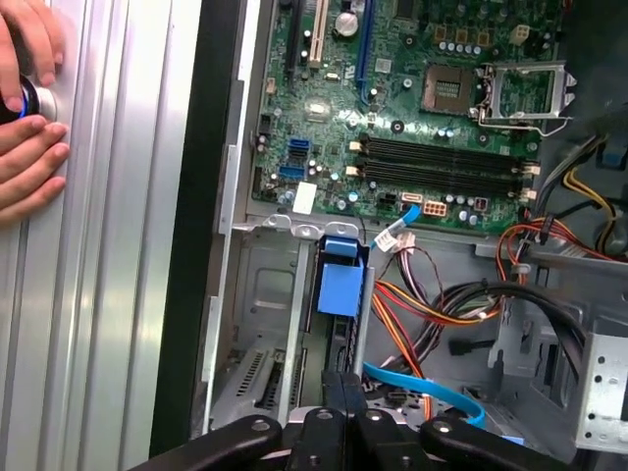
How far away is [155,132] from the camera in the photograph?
0.361 m

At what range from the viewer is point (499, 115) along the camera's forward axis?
323 millimetres

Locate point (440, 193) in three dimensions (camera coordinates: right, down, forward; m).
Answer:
(0.109, -0.041, 0.336)

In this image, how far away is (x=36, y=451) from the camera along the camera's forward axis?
0.373m

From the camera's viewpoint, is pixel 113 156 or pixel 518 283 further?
pixel 113 156

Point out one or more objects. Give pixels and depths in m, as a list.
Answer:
- disk [340, 285]: 0.203 m

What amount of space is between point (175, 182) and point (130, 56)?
0.123 m

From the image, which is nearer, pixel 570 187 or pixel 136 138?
pixel 570 187

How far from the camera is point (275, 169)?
33.9 cm

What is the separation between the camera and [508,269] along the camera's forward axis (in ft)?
1.103

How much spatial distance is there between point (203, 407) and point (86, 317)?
23.4cm

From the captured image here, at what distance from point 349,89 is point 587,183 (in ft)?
0.748

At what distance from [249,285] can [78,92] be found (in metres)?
0.241

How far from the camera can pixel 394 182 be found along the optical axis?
334 mm

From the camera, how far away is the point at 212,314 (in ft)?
0.640

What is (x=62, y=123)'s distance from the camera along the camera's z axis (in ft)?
1.182

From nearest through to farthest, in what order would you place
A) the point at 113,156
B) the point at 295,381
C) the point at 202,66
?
the point at 202,66, the point at 295,381, the point at 113,156

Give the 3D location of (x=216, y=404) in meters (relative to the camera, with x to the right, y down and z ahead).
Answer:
(-0.060, 0.100, 0.236)
